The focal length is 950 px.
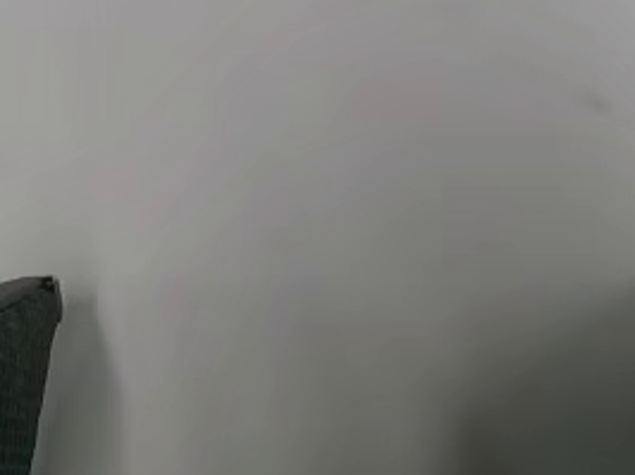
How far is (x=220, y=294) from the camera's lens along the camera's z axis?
0.104 metres

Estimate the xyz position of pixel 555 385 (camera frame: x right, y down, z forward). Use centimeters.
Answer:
(2.4, 1.5, 9.9)

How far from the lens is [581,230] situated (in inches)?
4.25

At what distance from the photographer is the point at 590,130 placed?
116mm

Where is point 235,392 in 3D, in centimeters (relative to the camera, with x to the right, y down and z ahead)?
(-0.9, 1.6, 9.9)

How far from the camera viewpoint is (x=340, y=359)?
0.329 feet

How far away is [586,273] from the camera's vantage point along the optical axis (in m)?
0.105

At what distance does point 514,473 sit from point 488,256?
2.4 centimetres

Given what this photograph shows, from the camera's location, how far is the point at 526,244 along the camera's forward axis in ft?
0.351

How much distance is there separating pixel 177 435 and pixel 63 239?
0.091ft

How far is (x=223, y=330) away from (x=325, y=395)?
0.013 metres

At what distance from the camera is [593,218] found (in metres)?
0.109

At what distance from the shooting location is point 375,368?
0.327ft

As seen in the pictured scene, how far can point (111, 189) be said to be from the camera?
112mm

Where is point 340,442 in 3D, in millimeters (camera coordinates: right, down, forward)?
(2, 21, 96)
